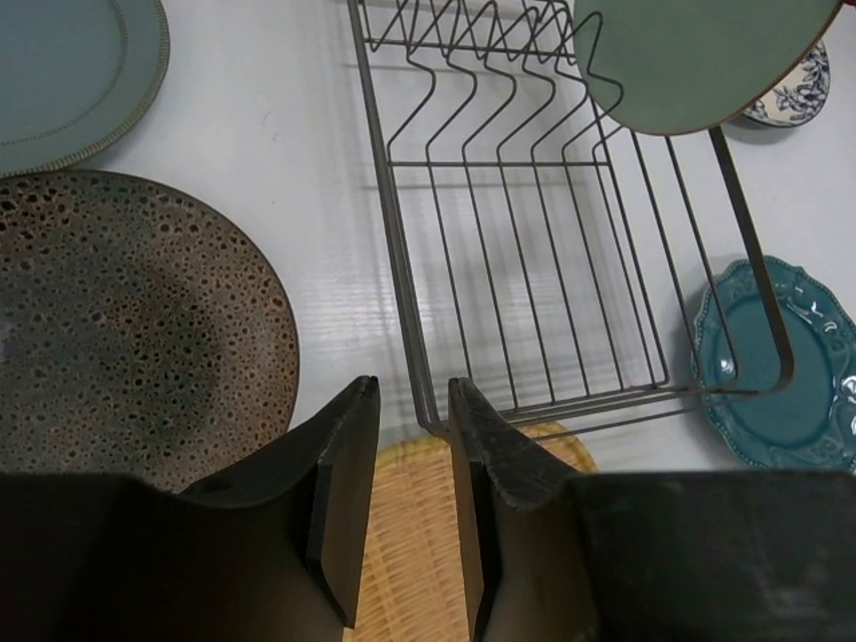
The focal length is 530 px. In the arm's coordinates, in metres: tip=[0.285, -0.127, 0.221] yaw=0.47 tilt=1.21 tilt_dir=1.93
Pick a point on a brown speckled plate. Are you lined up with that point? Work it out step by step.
Brown speckled plate: pixel (150, 333)
Where the gripper would land if lowered vertically: (331, 446)
Offset right in the picture ≈ -0.116 m
Offset up in the picture ≈ 0.066 m
Picture right, in the arm's axes = (cos(yaw), sin(yaw)) = (cos(0.47), sin(0.47)) = (0.892, 0.453)
Picture up, in the arm's axes = (-sin(yaw), cos(yaw)) = (-0.453, 0.892)
Move = offset right * picture right + offset up * picture up = -0.116 * (0.892, 0.453) + 0.066 * (-0.453, 0.892) = (-0.133, 0.006) m
New position = tip + move = (0.285, -0.127) + (-0.133, 0.006) = (0.152, -0.121) m
Length of the move = sqrt((-0.133)^2 + 0.006^2) = 0.133 m
Lined up (within 0.02 m)? 0.133 >= 0.02, so no
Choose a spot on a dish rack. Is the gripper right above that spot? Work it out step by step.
Dish rack: pixel (545, 234)
Where the gripper would land if lowered vertically: (331, 446)
Offset right in the picture ≈ 0.166 m
Offset up in the picture ≈ 0.175 m
Picture right, in the arm's axes = (cos(yaw), sin(yaw)) = (cos(0.47), sin(0.47)) = (0.892, 0.453)
Picture up, in the arm's axes = (-sin(yaw), cos(yaw)) = (-0.453, 0.892)
Move = offset right * picture right + offset up * picture up = 0.166 * (0.892, 0.453) + 0.175 * (-0.453, 0.892) = (0.069, 0.231) m
New position = tip + move = (0.285, -0.127) + (0.069, 0.231) = (0.354, 0.104) m
Length of the move = sqrt(0.069^2 + 0.231^2) = 0.241 m
Lined up (within 0.02 m)? 0.241 >= 0.02, so no
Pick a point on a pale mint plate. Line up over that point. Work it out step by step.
Pale mint plate: pixel (84, 60)
Where the gripper would land if lowered vertically: (331, 446)
Offset right in the picture ≈ -0.182 m
Offset up in the picture ≈ 0.253 m
Picture right, in the arm's axes = (cos(yaw), sin(yaw)) = (cos(0.47), sin(0.47)) = (0.892, 0.453)
Picture up, in the arm's axes = (-sin(yaw), cos(yaw)) = (-0.453, 0.892)
Move = offset right * picture right + offset up * picture up = -0.182 * (0.892, 0.453) + 0.253 * (-0.453, 0.892) = (-0.277, 0.143) m
New position = tip + move = (0.285, -0.127) + (-0.277, 0.143) = (0.008, 0.016) m
Length of the move = sqrt((-0.277)^2 + 0.143^2) = 0.312 m
Lined up already (within 0.02 m)? 0.312 >= 0.02, so no
